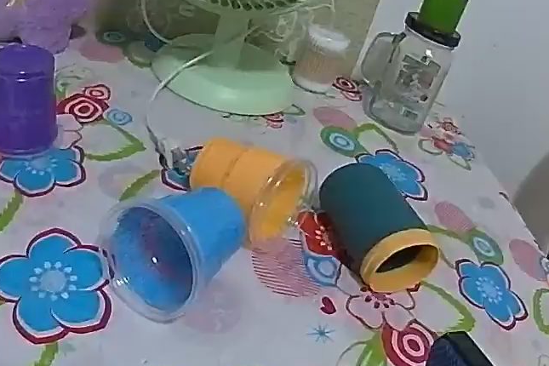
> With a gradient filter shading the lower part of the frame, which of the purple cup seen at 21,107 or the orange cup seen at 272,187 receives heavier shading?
the orange cup
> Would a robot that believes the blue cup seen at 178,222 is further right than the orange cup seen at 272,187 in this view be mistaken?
yes
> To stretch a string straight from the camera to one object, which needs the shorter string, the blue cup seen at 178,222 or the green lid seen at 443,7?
the blue cup
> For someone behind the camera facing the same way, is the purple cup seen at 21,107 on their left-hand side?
yes
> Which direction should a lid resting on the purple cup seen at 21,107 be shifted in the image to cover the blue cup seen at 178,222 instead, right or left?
right
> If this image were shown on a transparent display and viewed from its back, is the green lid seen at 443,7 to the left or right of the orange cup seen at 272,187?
left
